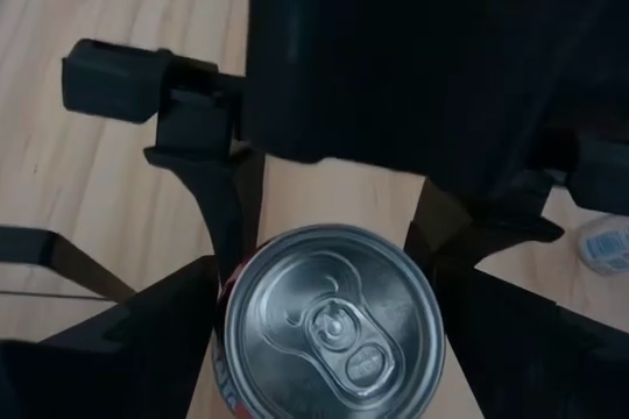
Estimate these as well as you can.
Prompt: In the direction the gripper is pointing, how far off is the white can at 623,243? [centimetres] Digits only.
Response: 19.2

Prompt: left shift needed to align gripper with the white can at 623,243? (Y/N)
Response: N

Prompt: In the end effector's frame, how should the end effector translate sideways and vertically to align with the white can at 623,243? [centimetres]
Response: right: 26.2, down: 7.7

